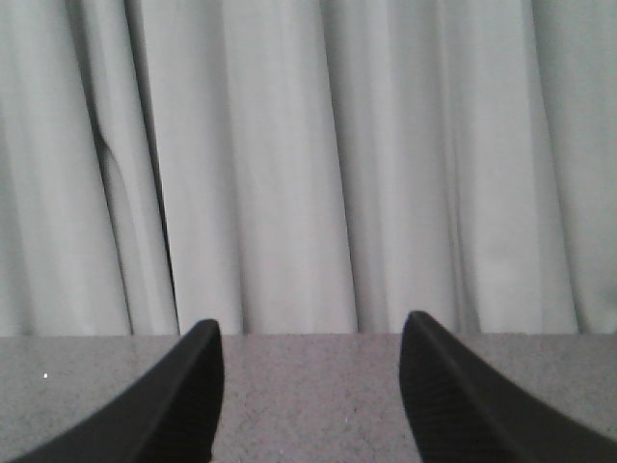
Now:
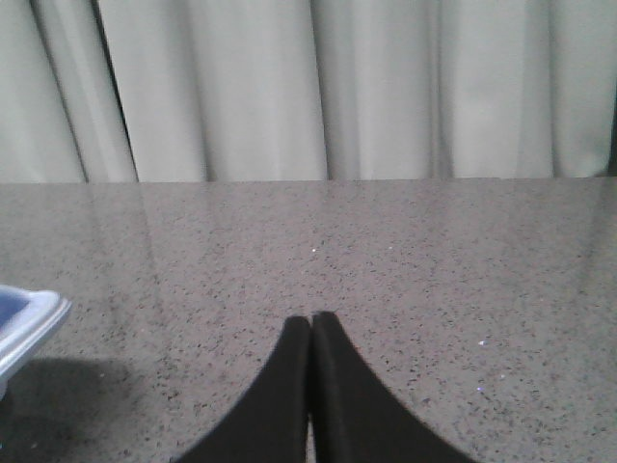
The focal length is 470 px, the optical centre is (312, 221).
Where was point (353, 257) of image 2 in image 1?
[385, 428]
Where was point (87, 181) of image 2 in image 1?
[132, 334]
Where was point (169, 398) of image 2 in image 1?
out of view
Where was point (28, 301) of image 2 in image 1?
out of view
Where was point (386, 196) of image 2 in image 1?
hidden
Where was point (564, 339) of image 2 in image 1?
out of view
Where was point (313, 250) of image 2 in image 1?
[346, 419]
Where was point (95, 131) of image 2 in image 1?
[145, 288]
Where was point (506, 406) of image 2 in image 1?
out of view
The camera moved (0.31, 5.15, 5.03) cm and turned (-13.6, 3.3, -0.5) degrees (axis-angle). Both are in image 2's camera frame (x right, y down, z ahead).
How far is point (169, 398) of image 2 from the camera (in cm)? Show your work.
Match in image 1: out of view, so can't triangulate
Depth ~ 28.1 cm
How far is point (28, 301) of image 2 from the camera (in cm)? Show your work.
Match in image 1: out of view, so can't triangulate
Depth ~ 25.9 cm
